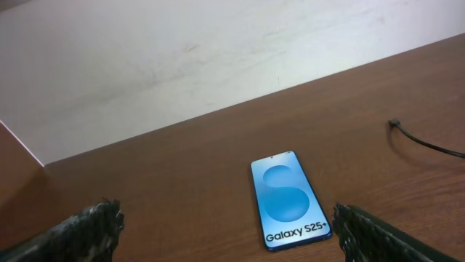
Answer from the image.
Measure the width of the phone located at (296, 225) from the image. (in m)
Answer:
around 0.076 m
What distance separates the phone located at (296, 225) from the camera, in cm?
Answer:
around 27.6 cm
